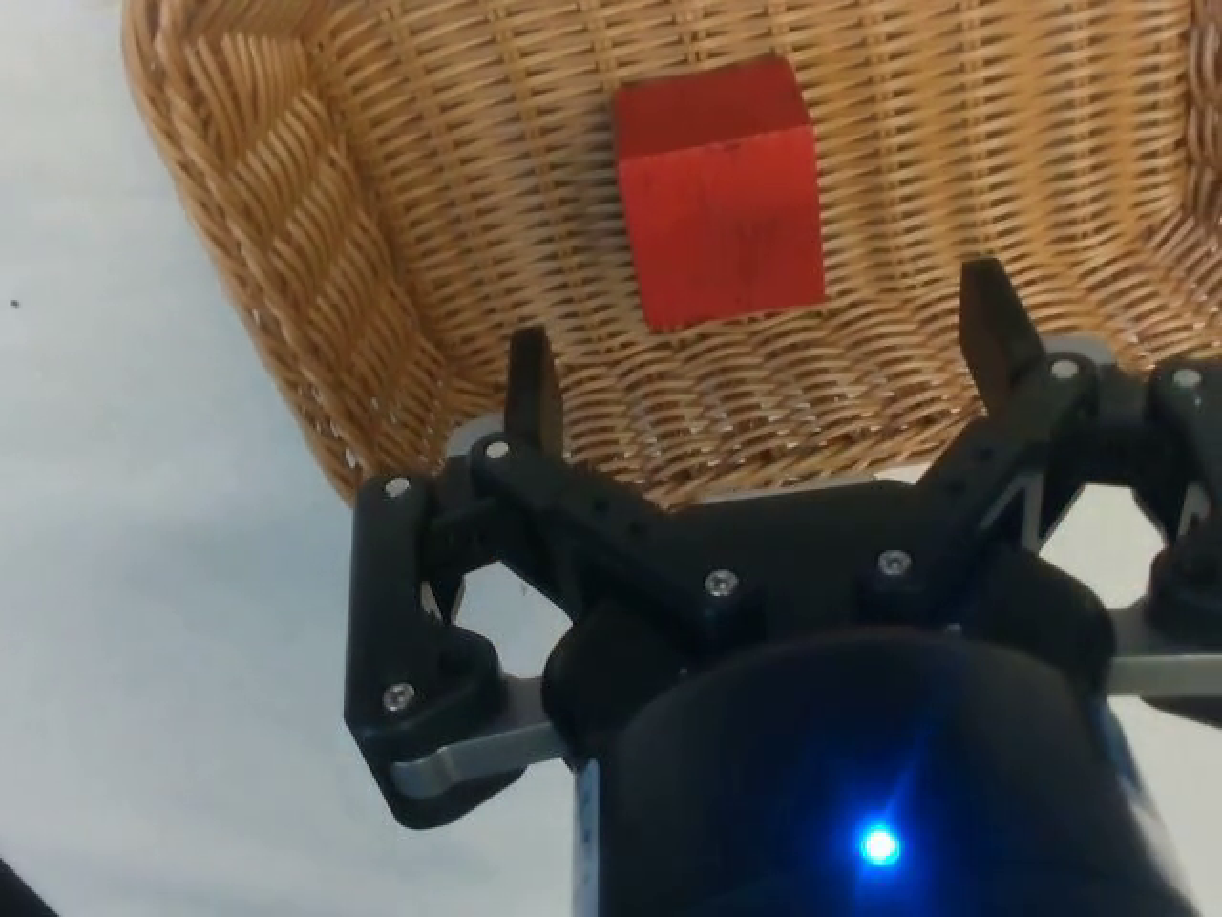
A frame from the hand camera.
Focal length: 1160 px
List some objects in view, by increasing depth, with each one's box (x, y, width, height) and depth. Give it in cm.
red cube: [615, 57, 210, 274]; 28.8 cm
wicker basket: [124, 0, 1098, 502]; 34.8 cm

